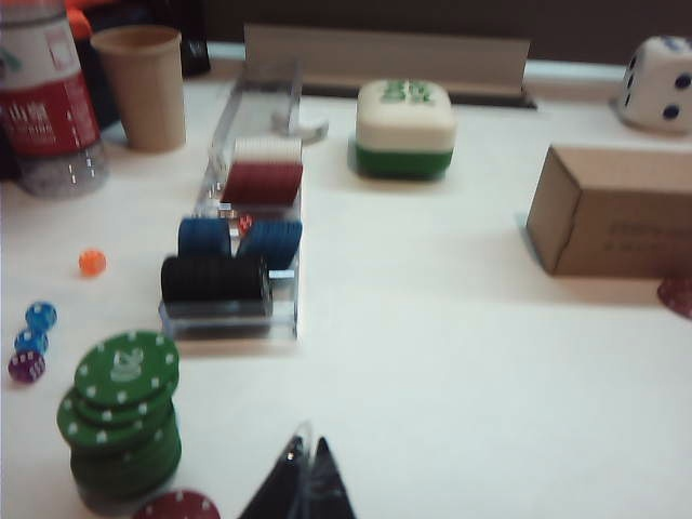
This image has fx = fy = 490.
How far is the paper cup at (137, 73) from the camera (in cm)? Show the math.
Physical span: about 11.1 cm
Edge pixels: (135, 26), (141, 152)
Span in the image = sqrt((141 - 135)^2 + (152 - 26)^2) = 126 px
Depth = focal length * physical span / span in the image = 490 * 11.1 / 126 = 43.2 cm
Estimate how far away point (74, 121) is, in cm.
36.9
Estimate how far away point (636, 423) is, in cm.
24.9
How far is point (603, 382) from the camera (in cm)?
27.0
